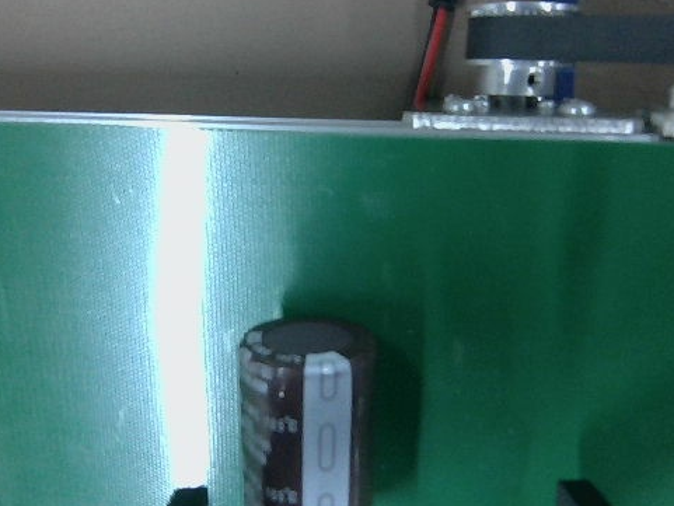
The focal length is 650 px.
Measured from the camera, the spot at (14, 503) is 7 in away.
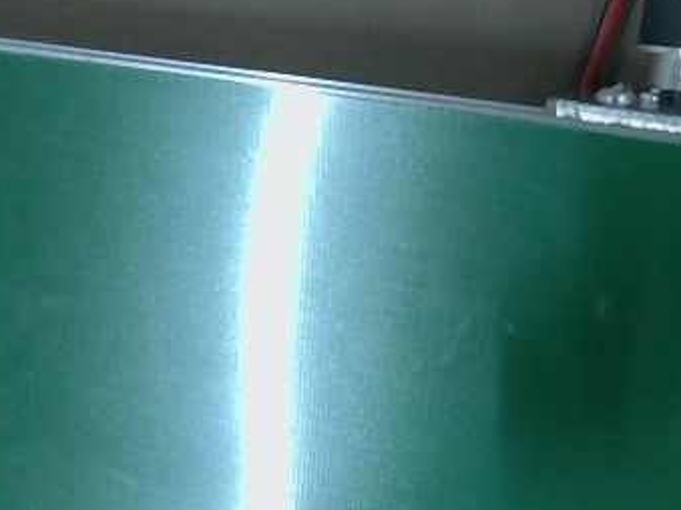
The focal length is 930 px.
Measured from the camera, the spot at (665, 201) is 6 in away.
